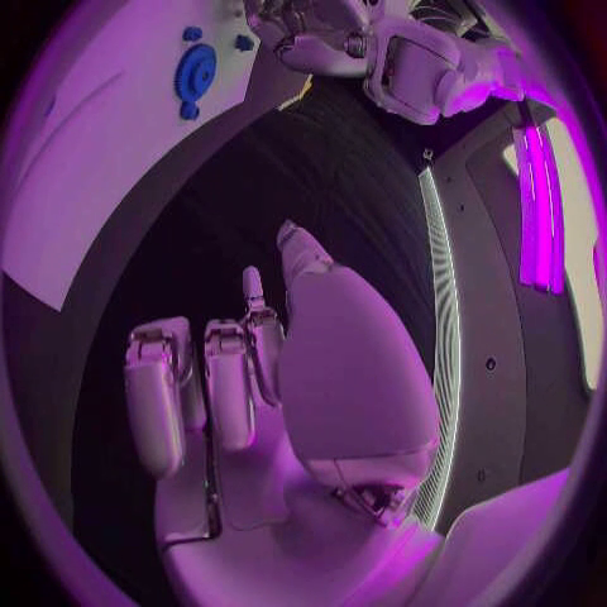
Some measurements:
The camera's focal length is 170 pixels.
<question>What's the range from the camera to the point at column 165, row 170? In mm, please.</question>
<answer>170 mm</answer>
